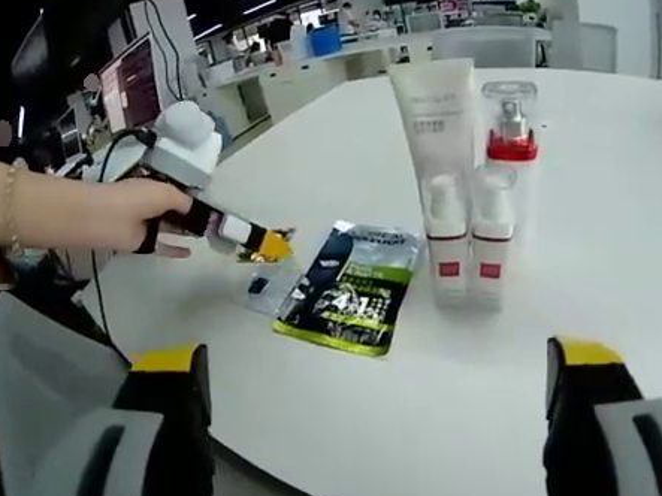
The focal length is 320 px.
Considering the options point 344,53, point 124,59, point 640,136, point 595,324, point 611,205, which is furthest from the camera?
point 344,53

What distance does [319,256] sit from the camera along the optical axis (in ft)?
1.150

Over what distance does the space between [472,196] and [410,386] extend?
0.143 metres

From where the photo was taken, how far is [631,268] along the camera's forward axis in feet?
0.635

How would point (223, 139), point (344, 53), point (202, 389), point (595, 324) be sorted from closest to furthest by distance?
point (202, 389) → point (595, 324) → point (344, 53) → point (223, 139)

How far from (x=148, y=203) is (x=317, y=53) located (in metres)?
2.878

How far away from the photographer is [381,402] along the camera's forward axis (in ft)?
0.684

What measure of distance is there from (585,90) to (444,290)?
763mm

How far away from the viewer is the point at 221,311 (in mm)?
332

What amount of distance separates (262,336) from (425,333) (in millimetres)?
150

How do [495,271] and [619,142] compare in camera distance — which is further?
[619,142]

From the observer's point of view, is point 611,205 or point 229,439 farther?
point 611,205

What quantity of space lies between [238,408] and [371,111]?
2.324ft

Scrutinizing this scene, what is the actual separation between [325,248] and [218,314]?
142 millimetres

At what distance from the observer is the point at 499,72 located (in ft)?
2.571

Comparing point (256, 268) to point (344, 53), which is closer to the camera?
point (256, 268)

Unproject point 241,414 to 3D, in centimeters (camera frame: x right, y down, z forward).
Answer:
(-7.8, 14.0, 22.9)

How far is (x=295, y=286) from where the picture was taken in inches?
12.86

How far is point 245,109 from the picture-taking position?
11.884 ft

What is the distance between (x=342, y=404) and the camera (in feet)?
0.710

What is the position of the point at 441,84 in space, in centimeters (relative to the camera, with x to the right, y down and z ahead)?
(7.2, -10.9, 18.1)

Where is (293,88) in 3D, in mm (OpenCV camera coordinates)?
(-390, -1471, 2669)

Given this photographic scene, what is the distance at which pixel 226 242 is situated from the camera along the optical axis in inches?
12.33
